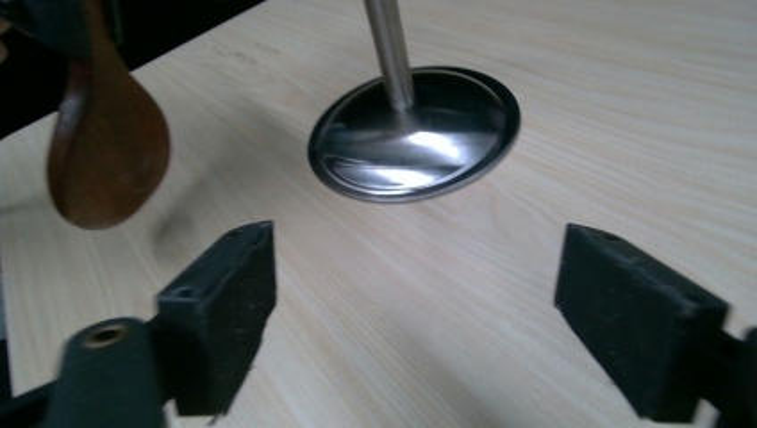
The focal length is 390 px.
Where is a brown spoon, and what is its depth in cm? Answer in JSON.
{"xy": [109, 156], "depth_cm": 18.4}
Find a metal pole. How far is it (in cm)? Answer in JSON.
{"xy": [384, 22], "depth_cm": 21.5}
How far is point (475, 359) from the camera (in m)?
0.16
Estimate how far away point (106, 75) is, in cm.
16.9
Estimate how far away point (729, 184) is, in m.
0.19
